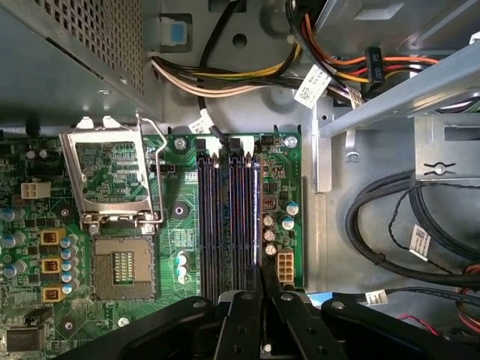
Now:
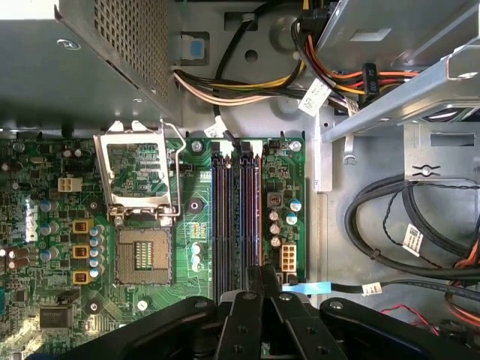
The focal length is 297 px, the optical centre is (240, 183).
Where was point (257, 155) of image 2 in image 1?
[248, 153]
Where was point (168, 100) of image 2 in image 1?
[144, 91]
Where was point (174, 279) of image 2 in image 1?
[158, 292]
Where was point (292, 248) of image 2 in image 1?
[289, 256]
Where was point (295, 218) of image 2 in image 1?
[291, 222]
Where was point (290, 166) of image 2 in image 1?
[285, 164]
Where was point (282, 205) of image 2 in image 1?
[277, 208]
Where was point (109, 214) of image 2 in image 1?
[82, 222]
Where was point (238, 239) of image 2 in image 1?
[228, 247]
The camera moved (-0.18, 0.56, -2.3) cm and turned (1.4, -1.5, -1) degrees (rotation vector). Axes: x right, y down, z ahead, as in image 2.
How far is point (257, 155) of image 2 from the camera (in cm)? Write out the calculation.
Match in image 1: (248, 153)
Lens distortion: small
Without the rotation = (248, 153) rotated by (-1.4, 1.5, 1) degrees = (256, 160)
Shift in y = 160 − 155 = 5 px, too small to triangulate
Estimated depth ≈ 20.0 cm
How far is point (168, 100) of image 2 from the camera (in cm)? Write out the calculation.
Match in image 1: (144, 91)
Lens distortion: small
Without the rotation = (144, 91) rotated by (-1.4, 1.5, 1) degrees = (155, 98)
Shift in x = 155 − 168 = -13 px
Pixels from centre = 155 − 240 = -85 px
Depth = (focal length × move right − pixels from centre × move ahead) ÷ shift = (297 × (-0.18) − (-85) × (-2.3)) ÷ (-13) = (-53.46 − 195.5) ÷ (-13) = -248.96 ÷ (-13) = 19.2 cm
